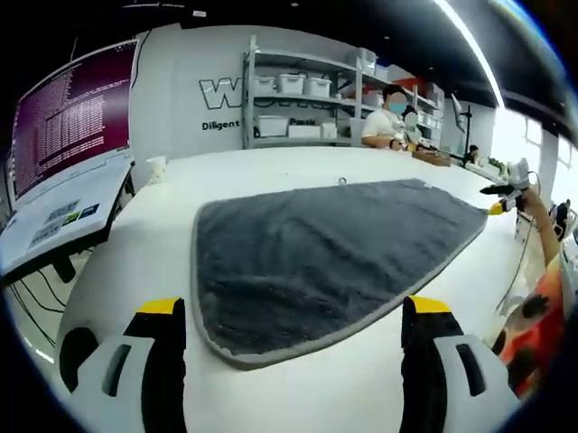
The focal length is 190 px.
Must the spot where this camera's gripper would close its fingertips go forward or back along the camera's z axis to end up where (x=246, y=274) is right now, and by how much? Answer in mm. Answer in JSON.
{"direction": "forward", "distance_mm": 72}

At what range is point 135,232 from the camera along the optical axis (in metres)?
0.266

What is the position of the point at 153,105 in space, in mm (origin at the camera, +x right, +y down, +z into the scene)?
(-1754, -1390, 1619)

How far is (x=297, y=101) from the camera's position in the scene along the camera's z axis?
250.7 centimetres

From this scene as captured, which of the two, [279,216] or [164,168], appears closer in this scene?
[279,216]

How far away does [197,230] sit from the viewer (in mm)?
270

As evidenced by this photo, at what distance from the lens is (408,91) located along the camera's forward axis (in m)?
2.517

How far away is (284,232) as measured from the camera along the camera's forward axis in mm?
272

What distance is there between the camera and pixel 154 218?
1.021 feet

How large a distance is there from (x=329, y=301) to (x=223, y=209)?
0.246 meters

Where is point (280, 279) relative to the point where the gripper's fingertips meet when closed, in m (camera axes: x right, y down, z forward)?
(-0.010, 0.015, 0.068)

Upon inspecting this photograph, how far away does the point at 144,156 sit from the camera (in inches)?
72.12

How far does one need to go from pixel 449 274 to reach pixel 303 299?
0.209 m

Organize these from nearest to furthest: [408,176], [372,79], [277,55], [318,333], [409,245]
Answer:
1. [318,333]
2. [409,245]
3. [408,176]
4. [277,55]
5. [372,79]

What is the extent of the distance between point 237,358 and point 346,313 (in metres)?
0.103

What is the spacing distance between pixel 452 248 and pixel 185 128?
8.972 ft

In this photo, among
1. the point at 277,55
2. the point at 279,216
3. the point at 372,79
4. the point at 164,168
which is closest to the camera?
the point at 279,216

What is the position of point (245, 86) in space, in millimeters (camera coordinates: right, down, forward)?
(-636, -1742, 2072)

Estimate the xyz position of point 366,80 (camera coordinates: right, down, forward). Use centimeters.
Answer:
(119.3, -221.5, 237.7)

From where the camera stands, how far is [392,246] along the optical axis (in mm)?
247

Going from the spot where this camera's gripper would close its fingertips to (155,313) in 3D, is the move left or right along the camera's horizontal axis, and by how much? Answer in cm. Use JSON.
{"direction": "left", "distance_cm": 6.9}

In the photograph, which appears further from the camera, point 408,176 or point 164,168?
point 408,176

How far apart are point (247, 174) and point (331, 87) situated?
293.8 centimetres

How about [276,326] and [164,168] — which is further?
[164,168]

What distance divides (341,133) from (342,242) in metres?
3.060

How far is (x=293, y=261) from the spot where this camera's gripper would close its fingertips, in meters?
0.095

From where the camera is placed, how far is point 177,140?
203.0 cm
